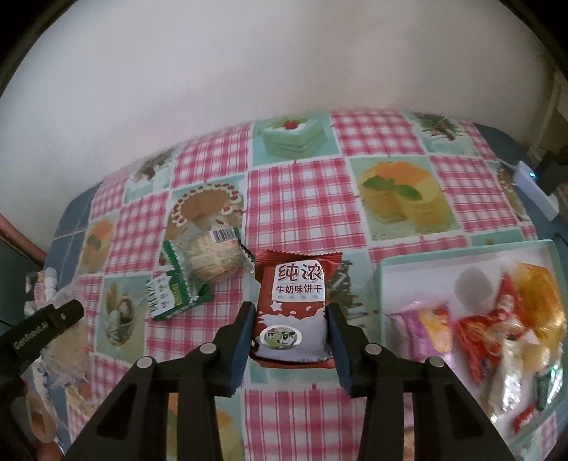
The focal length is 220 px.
How far would I have to move to get from the green-edged wafer packet @ (209, 259) to the white tray @ (401, 277) in a straight line?
[a] 17.4 centimeters [b] 10.2 centimeters [c] 29.7 centimeters
Answer: [a] 17.4 centimeters
how far away is the red milk-biscuit packet @ (295, 305) from the camera in this shot
[a] 11.0 centimeters [b] 3.4 centimeters [c] 6.1 centimeters
Answer: [a] 11.0 centimeters
In this picture, how far from the camera is the green-edged wafer packet @ (209, 259)?
[a] 19.0 centimeters [b] 40.4 centimeters
Answer: [a] 19.0 centimeters
Could you work out the distance between the spot at (332, 280) and the green-and-white packet @ (170, 294)?
[a] 15.6 centimeters [b] 10.0 centimeters [c] 6.4 centimeters
Answer: [a] 15.6 centimeters
